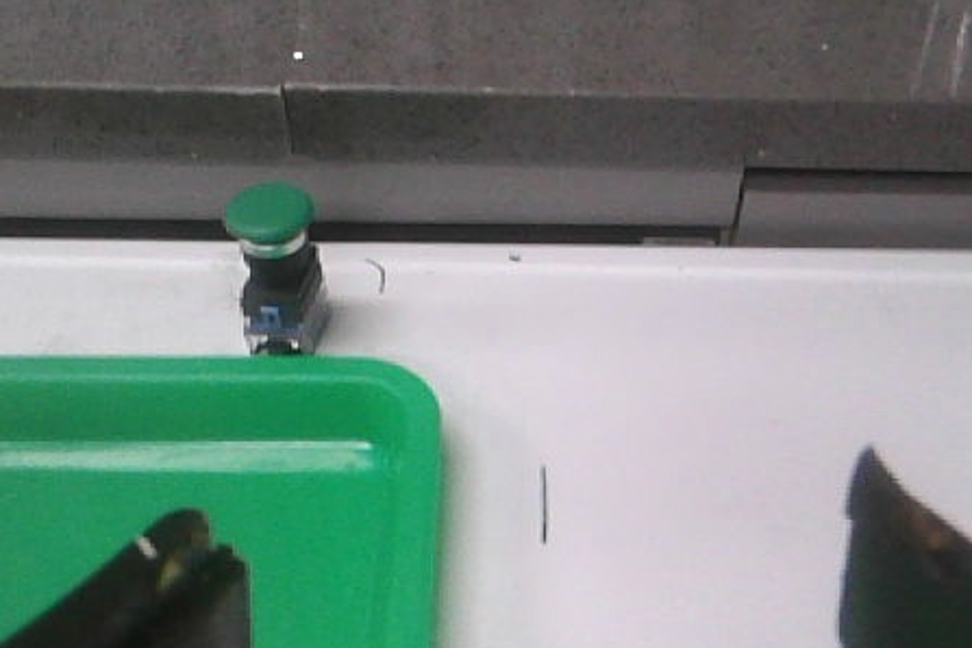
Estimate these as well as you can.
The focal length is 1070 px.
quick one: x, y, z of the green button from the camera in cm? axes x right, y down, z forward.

(-10.7, -3.1, 46.4)

